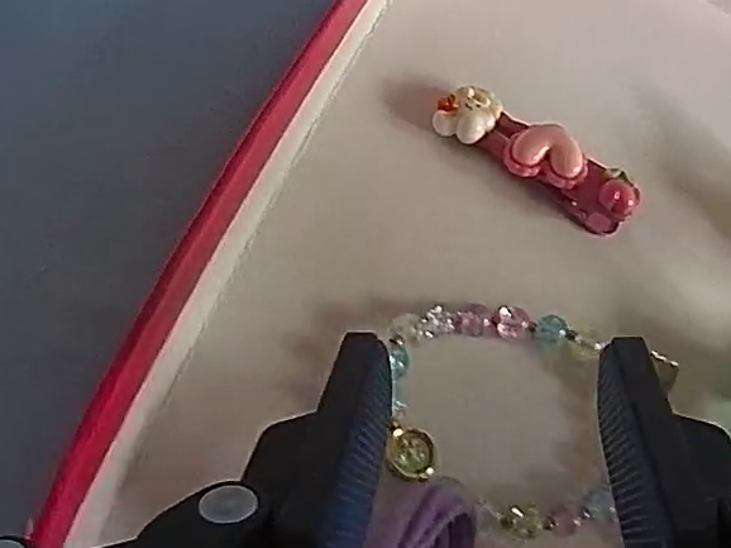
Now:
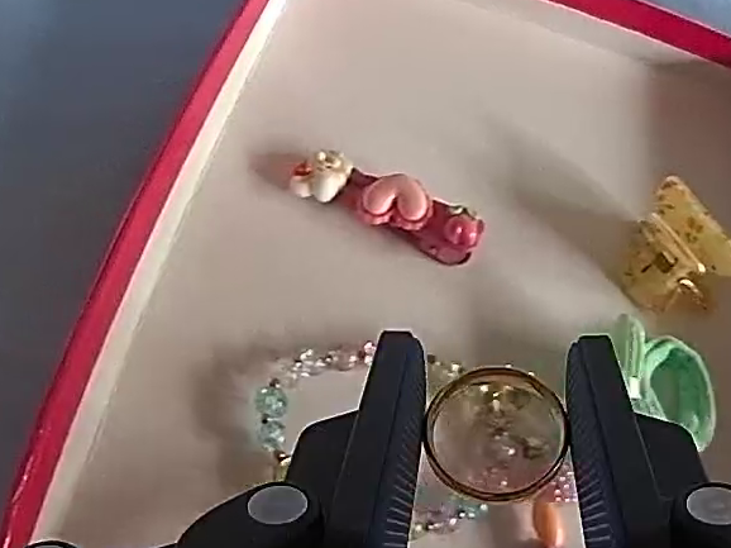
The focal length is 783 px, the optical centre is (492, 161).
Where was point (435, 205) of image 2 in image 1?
[590, 165]
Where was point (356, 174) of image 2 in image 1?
[505, 118]
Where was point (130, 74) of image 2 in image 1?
out of view
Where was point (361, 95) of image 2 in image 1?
[512, 42]
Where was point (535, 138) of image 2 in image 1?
[692, 112]
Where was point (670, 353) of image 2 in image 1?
out of view
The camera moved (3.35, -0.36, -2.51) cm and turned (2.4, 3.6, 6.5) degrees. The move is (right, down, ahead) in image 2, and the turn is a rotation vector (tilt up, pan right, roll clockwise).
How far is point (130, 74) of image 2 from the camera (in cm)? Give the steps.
In image 1: out of view, so can't triangulate
Depth: about 26.2 cm
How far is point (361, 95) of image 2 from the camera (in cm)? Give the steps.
In image 1: (512, 42)
Lens distortion: small
Corrected for the turn = (512, 42) rotated by (-2.4, -3.6, -6.5) degrees = (451, 77)
Shift in x = 451 - 361 = 90 px
Pixels from centre = 451 - 492 = -41 px
Depth = (focal length * move right - pixels from centre * move ahead) / shift = (783 * 3.35 - (-41) * (-2.51)) / 90 = (2623.05 - 102.91) / 90 = 2520.14 / 90 = 28.0 cm
